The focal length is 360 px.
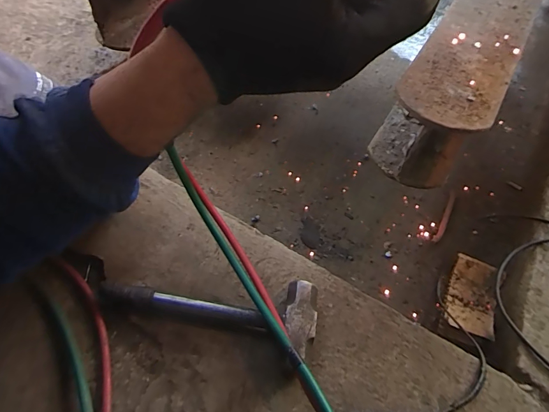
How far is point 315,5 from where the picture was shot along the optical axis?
19.2 centimetres

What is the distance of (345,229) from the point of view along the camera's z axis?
2.603 ft

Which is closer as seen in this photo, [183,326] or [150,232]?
[183,326]

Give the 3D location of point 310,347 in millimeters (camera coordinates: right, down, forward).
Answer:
(50, 201, 508)

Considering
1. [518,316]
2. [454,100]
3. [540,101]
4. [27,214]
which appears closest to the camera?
[27,214]

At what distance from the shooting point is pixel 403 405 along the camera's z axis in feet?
1.649

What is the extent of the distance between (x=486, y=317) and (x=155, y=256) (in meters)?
0.605

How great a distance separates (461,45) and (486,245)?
0.424 meters

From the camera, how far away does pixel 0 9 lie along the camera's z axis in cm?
105.8

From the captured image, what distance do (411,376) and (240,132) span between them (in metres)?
0.683

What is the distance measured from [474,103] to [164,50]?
423 millimetres

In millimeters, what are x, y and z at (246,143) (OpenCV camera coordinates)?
(-76, -166, 934)

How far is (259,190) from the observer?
0.848 metres

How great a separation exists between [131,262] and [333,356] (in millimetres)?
368

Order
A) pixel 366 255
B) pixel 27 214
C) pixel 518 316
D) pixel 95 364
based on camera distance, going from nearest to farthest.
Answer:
pixel 27 214 → pixel 95 364 → pixel 518 316 → pixel 366 255

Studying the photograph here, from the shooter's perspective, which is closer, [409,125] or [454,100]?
[454,100]

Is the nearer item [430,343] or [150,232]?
[430,343]

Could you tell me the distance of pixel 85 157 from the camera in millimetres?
217

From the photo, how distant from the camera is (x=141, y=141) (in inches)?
8.59

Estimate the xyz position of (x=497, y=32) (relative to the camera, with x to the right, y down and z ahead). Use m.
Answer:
(0.343, -0.268, 0.573)

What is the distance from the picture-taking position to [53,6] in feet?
3.566

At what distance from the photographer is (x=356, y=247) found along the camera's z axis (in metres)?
0.769

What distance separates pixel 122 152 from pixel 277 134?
757 mm
